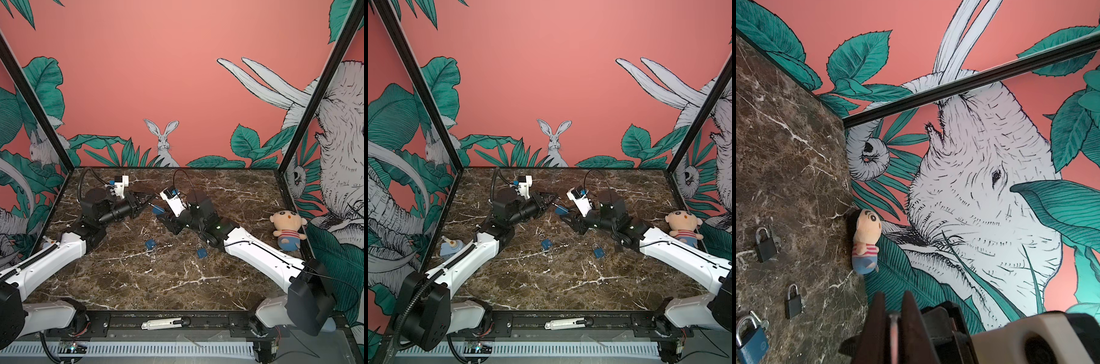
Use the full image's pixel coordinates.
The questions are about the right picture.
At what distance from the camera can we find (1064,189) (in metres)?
0.705

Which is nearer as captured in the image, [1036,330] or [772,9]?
[1036,330]

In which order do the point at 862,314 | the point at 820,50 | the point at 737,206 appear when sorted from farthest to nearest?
the point at 862,314, the point at 820,50, the point at 737,206

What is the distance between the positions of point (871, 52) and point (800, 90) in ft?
0.684

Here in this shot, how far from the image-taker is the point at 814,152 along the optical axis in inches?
21.55

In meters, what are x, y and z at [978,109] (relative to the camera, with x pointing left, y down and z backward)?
(-0.202, -0.234, -0.781)

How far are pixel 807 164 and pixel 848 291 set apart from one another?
0.337 m

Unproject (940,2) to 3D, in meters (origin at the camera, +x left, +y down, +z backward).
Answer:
(-0.047, -0.371, -0.486)

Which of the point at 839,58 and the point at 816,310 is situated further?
the point at 839,58

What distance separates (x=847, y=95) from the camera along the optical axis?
69.7 cm

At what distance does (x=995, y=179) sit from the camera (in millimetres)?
743

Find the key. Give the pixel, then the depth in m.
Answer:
(761,322), 0.309 m

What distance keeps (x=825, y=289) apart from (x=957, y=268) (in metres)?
0.418

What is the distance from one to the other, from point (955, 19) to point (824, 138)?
448 mm

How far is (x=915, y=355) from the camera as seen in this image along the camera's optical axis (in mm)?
63

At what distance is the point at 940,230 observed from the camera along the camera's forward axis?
0.750 metres

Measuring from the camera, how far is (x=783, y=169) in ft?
1.374

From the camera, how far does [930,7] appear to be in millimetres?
489
